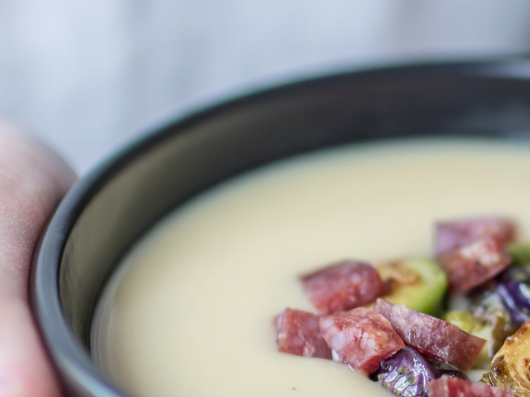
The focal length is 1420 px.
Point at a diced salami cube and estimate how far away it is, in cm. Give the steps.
Pixel: (432, 336)
Edges: (376, 306), (477, 356)
Apparent size = √((477 − 376)² + (356 − 306)²) = 113 px
Real size ≈ 2.2 cm
Depth = focal length × real size / apparent size = 1420 × 2.2 / 113 = 27.6 cm
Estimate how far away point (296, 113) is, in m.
0.345
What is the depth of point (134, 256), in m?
0.313
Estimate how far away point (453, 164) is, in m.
0.356
